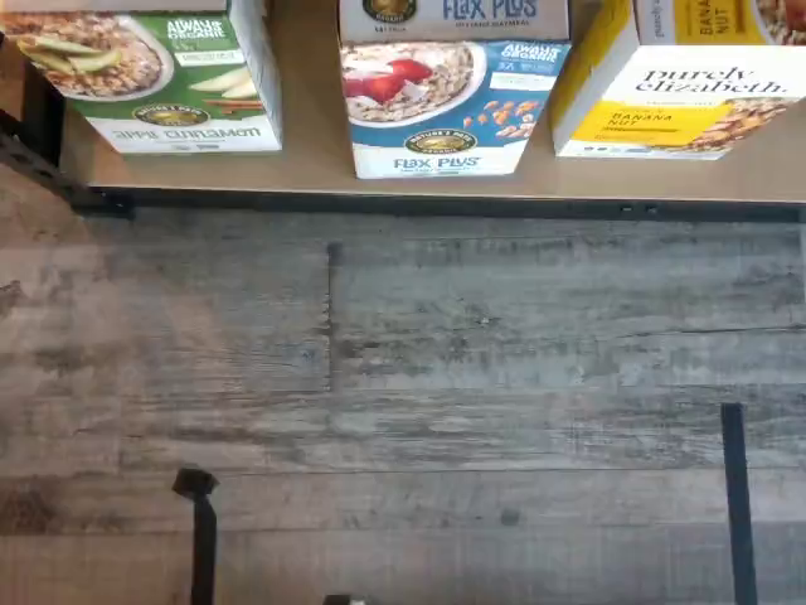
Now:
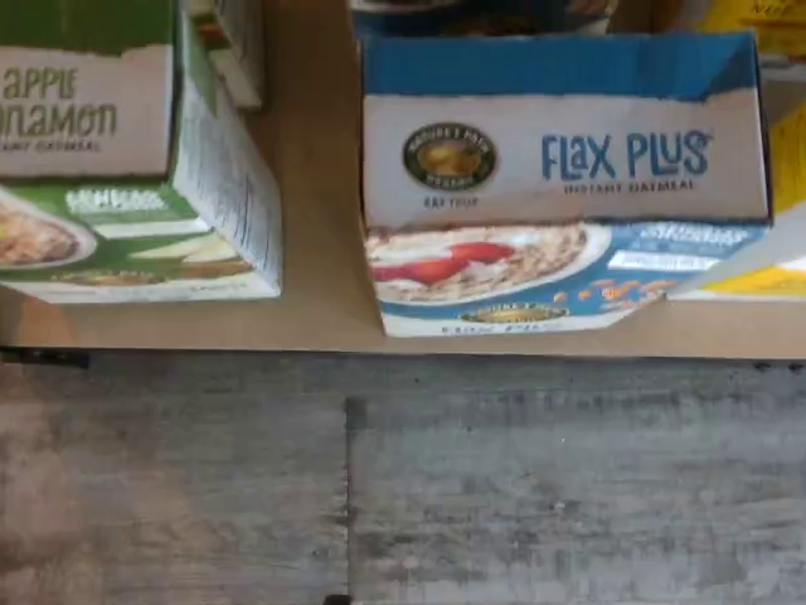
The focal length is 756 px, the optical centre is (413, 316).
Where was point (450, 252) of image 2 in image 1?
[391, 68]
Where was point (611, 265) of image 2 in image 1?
[492, 86]
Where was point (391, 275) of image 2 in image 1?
[357, 90]
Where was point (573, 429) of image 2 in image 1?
[495, 266]
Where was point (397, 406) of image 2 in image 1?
[366, 250]
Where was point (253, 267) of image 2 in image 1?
[265, 111]
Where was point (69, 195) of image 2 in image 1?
[169, 23]
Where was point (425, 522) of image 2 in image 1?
[386, 333]
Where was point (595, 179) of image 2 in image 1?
[473, 19]
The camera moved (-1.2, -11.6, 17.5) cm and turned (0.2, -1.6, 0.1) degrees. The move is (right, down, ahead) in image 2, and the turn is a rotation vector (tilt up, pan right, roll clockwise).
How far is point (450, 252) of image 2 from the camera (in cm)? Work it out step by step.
Match in image 1: (391, 68)
Lens distortion: small
Corrected for the turn = (391, 68) rotated by (-0.2, 1.6, -0.1) degrees = (412, 71)
Shift in y = 71 − 252 = -181 px
Pixels from centre = 71 − 316 = -245 px
Depth = (focal length × move down − pixels from centre × move ahead) ÷ shift = (756 × (-11.6) − (-245) × 17.5) ÷ (-181) = (-8769.6 − (-4287.5)) ÷ (-181) = -4482.1 ÷ (-181) = 24.8 cm
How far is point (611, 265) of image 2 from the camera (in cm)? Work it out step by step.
Match in image 1: (492, 86)
Lens distortion: small
Corrected for the turn = (492, 86) rotated by (-0.2, 1.6, -0.1) degrees = (513, 88)
Shift in y = 88 − 265 = -177 px
Pixels from centre = 88 − 316 = -228 px
Depth = (focal length × move down − pixels from centre × move ahead) ÷ shift = (756 × (-11.6) − (-228) × 17.5) ÷ (-177) = (-8769.6 − (-3990)) ÷ (-177) = -4779.6 ÷ (-177) = 27.0 cm
